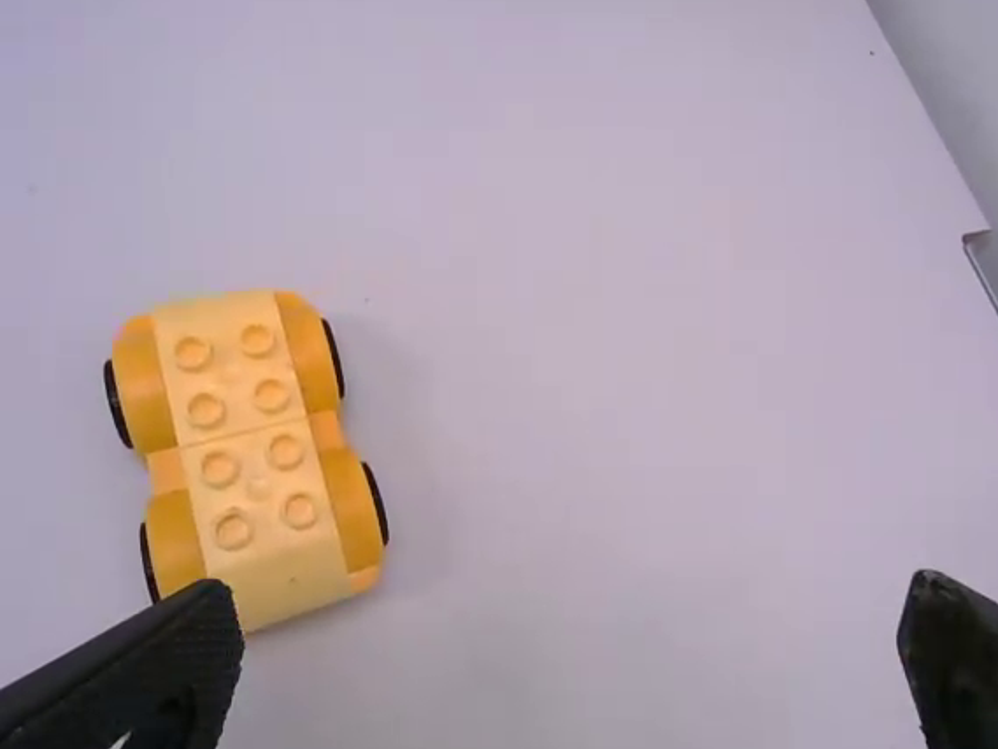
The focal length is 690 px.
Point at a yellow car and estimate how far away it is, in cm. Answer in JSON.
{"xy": [223, 385], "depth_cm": 17.9}
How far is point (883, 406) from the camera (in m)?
0.307
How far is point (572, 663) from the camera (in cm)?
22.2
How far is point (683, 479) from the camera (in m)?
0.259
